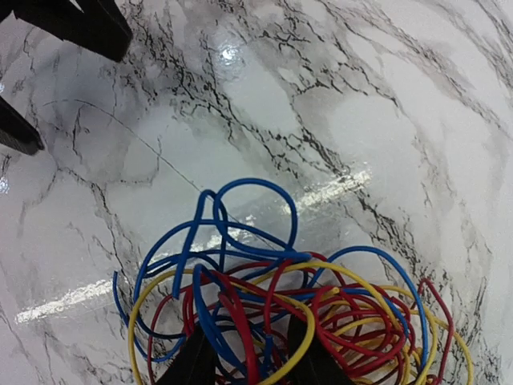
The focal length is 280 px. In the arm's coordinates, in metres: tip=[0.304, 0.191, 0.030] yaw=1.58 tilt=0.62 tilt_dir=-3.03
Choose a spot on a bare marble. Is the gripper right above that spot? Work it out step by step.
Bare marble: pixel (371, 106)
Spot straight below the gripper: (254, 323)
Gap right in the picture ≈ 0.058 m
Gap up in the picture ≈ 0.095 m
Picture right, in the arm's axes = (cos(yaw), sin(yaw)) = (cos(1.58), sin(1.58)) = (-0.009, 1.000)
Picture up, in the arm's axes = (-sin(yaw), cos(yaw)) = (-1.000, -0.009)
Move = gap right × picture right + gap up × picture up = 0.058 × (-0.009, 1.000) + 0.095 × (-1.000, -0.009) = (-0.096, 0.057) m
New position = tip + move = (0.304, 0.191) + (-0.096, 0.057) = (0.208, 0.248) m
Length of the move = √((-0.096)² + 0.057²) = 0.112 m
Lined up (within 0.02 m)? 0.112 ≥ 0.02, so no
